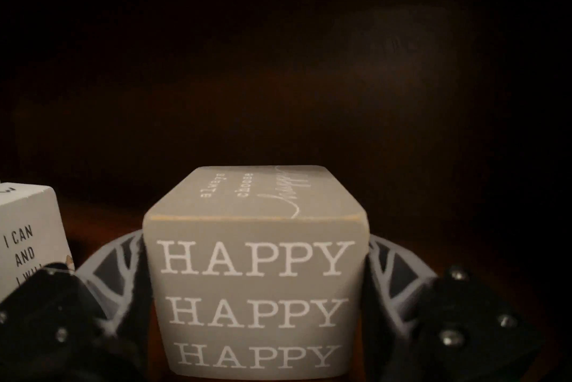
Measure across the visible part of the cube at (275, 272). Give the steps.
Real span: about 7.4 cm
Opposite edges: (150, 273), (363, 272)
Span in the image = sqrt((363 - 150)^2 + (273 - 272)^2) = 213 px
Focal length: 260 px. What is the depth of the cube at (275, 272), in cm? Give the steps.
Distance = focal length * real span / span in the image = 260 * 7.4 / 213 = 9.0 cm
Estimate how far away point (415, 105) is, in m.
0.236
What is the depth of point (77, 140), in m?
0.433
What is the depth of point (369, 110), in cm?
25.3
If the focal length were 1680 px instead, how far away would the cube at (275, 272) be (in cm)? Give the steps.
Distance = focal length * real span / span in the image = 1680 * 7.4 / 213 = 58.4 cm
